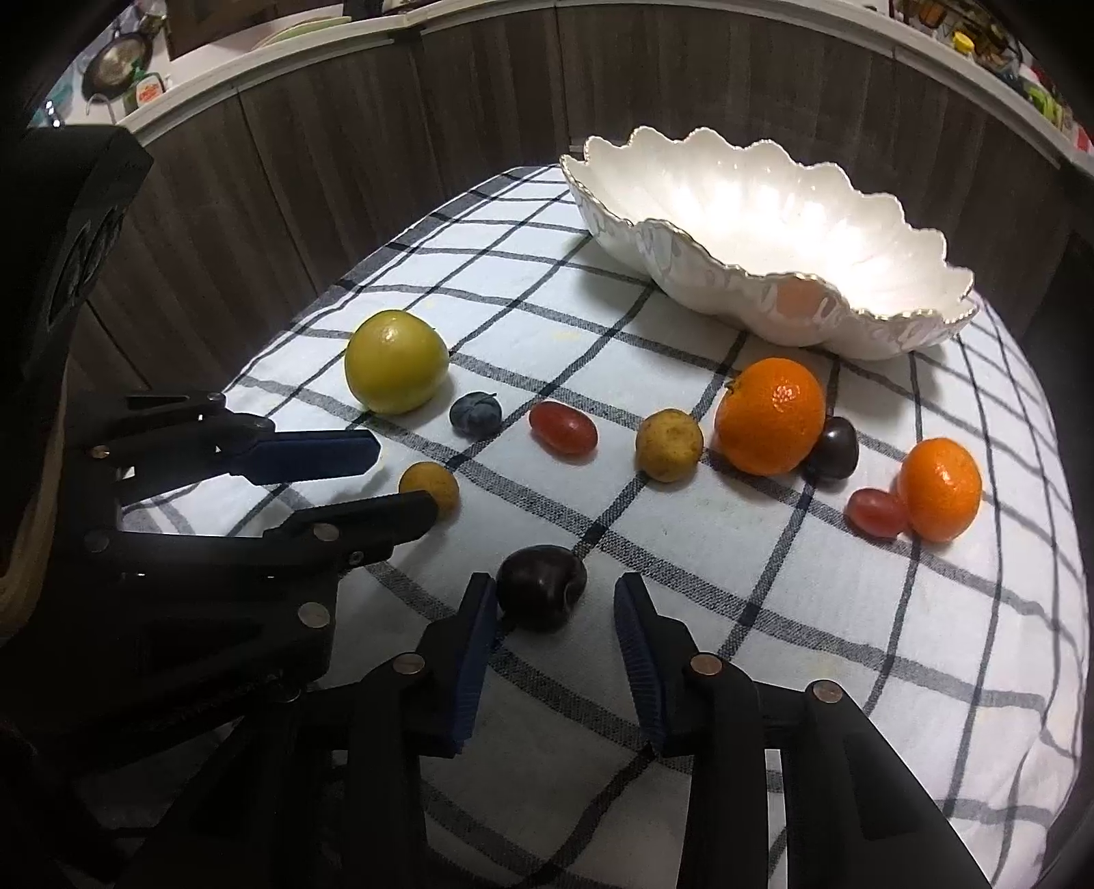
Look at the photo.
Query: Hey, quick one: which is bigger in the real world, the green fruit at (x=396, y=359) or the dark cherry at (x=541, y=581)?
a. the green fruit b. the dark cherry
Result: a. the green fruit
Query: vertically in the picture, does the dark cherry go down or up to reach the green fruit at (x=396, y=359)?
a. down b. up
Result: b. up
Query: Along the horizontal axis of the image, is the scalloped white bowl at (x=757, y=239) left or right of the checked cloth at (x=526, y=319)?
a. left b. right
Result: b. right
Query: The dark cherry doesn't move. Which way, right or left, does the scalloped white bowl at (x=757, y=239) need to travel in the image to reach it?
a. right b. left
Result: b. left
